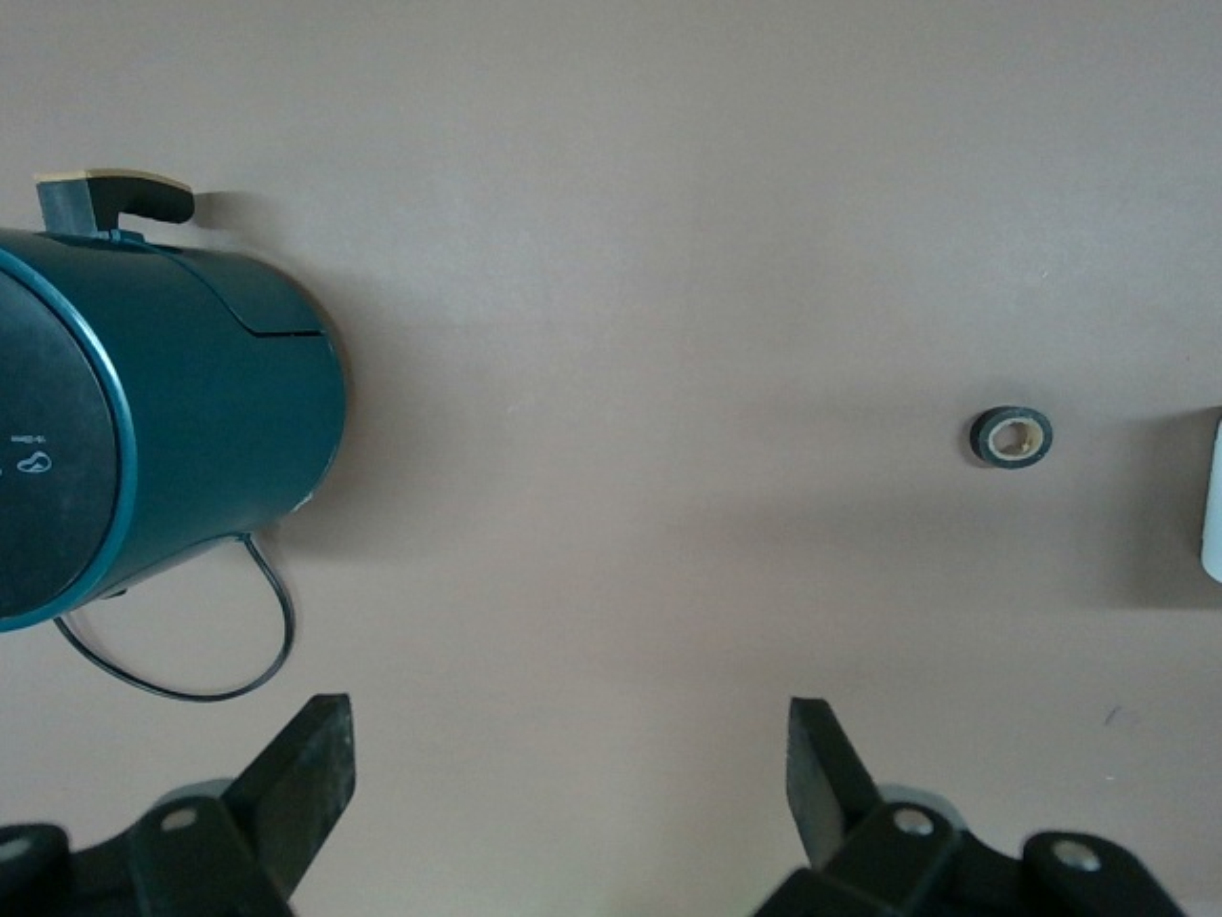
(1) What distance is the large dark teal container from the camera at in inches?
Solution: About 15.5 in
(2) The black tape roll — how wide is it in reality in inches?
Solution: About 2.4 in
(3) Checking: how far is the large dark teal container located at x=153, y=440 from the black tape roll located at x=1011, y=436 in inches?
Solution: About 23.4 in
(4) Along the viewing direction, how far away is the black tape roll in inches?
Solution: About 23.1 in
